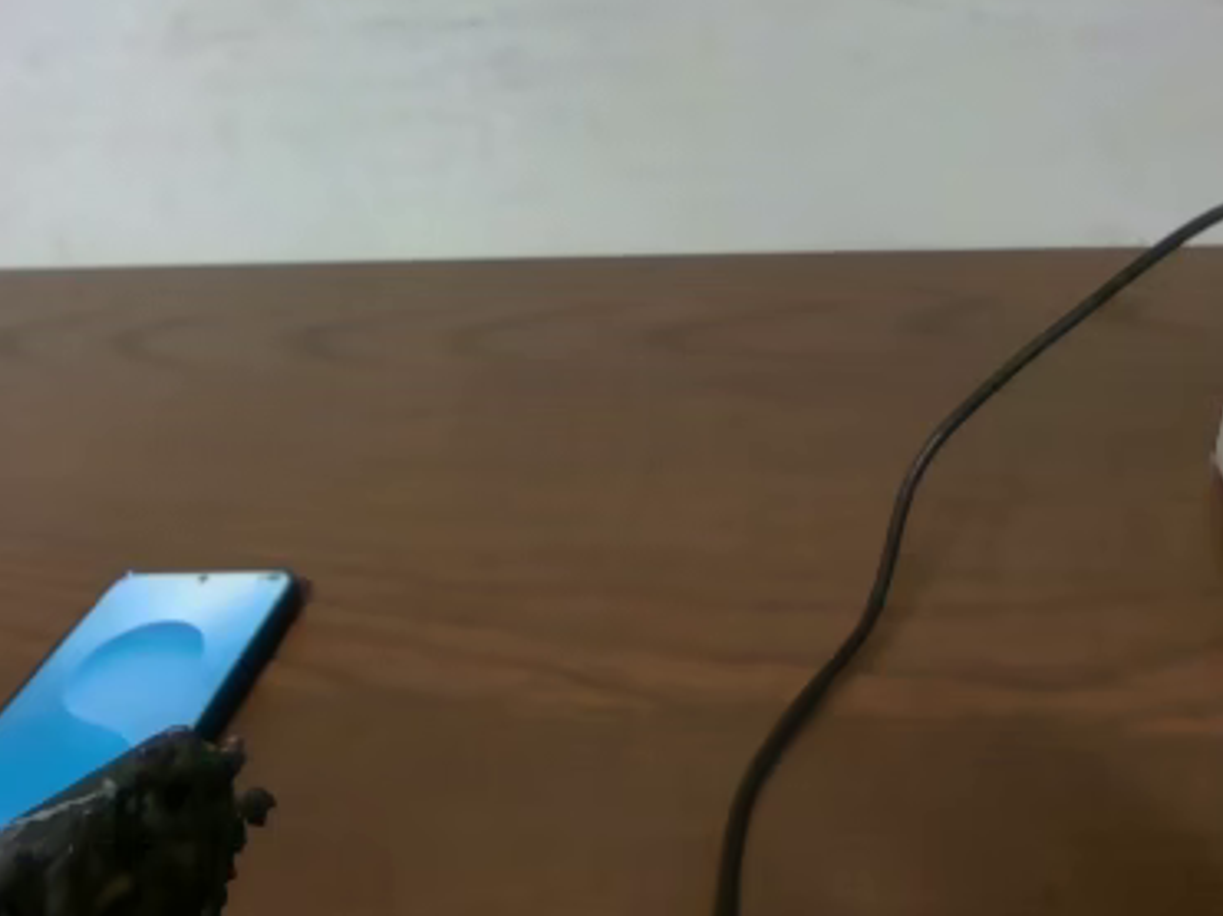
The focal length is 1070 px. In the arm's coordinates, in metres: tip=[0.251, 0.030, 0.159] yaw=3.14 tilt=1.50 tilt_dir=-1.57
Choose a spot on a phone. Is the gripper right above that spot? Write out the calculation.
Phone: pixel (153, 667)
Spot straight below the gripper: below the image
Gap right in the image ≈ -0.194 m
Gap up in the image ≈ 0.194 m
Image right, in the arm's axes = (cos(yaw), sin(yaw)) = (cos(3.14), sin(3.14)) = (-1.000, 0.002)
Image up, in the arm's axes = (-sin(yaw), cos(yaw)) = (-0.002, -1.000)
Move = gap right * image right + gap up * image up = -0.194 * (-1.000, 0.002) + 0.194 * (-0.002, -1.000) = (0.194, -0.194) m
Target = tip + move = (0.251, 0.030) + (0.194, -0.194) = (0.445, -0.164) m
Distance to move = sqrt(0.194^2 + (-0.194)^2) = 0.274 m
Lined up (within 0.02 m)? 0.274 >= 0.02, so no
